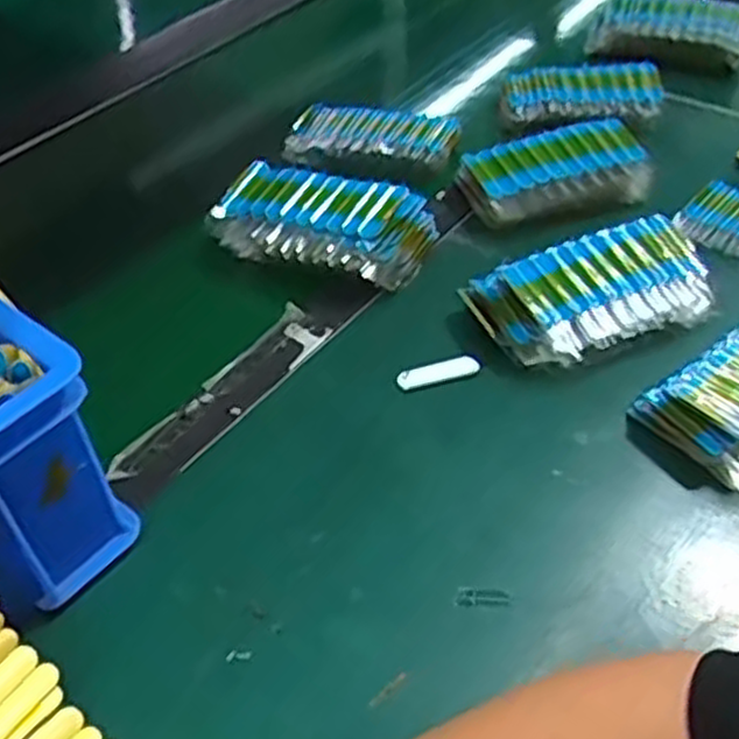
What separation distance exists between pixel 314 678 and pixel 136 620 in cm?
11.2

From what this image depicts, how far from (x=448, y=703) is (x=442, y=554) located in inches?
3.79

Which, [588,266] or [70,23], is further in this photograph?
[70,23]

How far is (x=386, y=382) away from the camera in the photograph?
642 mm

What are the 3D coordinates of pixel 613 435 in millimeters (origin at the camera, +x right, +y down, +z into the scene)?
(167, 45, 587)

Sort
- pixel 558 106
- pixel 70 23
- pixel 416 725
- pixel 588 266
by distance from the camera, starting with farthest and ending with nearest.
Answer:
pixel 70 23 > pixel 558 106 > pixel 588 266 > pixel 416 725

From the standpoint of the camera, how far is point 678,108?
0.987 metres

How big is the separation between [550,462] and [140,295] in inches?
17.31

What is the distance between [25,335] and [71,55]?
4.157 feet

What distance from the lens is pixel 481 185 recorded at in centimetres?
76.1

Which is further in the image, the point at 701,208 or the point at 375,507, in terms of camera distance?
the point at 701,208

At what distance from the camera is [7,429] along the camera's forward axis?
16.68 inches

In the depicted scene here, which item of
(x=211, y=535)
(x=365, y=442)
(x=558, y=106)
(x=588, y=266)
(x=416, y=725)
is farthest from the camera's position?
(x=558, y=106)

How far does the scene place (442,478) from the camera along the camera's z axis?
0.576 metres

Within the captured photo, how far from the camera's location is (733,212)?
31.28 inches

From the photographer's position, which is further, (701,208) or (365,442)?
(701,208)

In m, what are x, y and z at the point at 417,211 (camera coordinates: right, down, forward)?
(0.039, -0.128, 0.705)

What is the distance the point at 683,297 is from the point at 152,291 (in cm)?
47.4

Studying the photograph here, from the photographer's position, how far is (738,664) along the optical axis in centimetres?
35.0

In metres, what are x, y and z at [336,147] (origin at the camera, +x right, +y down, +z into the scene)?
(-0.032, -0.214, 0.838)

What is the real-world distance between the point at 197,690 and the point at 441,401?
258 mm

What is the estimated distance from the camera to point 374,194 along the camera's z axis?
2.304 ft

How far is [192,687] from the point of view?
47.0cm
